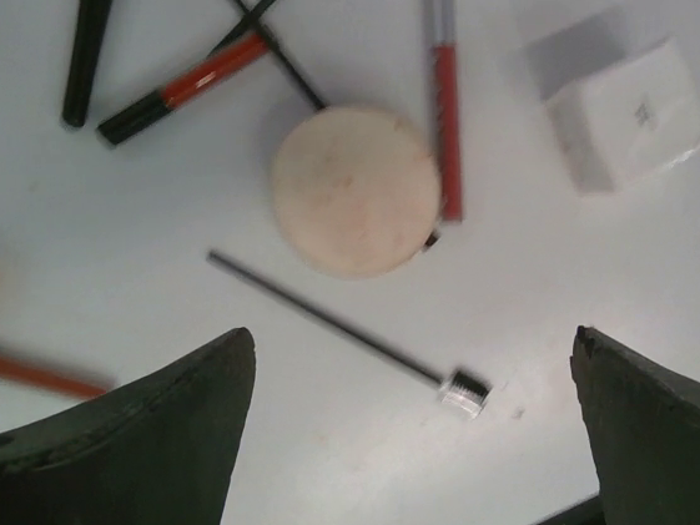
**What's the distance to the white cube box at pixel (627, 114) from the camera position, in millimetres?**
241

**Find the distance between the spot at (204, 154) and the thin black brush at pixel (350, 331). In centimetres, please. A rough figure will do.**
12

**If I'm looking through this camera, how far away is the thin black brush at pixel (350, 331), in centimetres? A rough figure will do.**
30

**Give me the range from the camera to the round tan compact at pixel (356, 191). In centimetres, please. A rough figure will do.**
28

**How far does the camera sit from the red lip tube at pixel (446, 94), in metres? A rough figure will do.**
0.28

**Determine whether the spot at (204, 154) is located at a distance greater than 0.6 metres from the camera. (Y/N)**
N

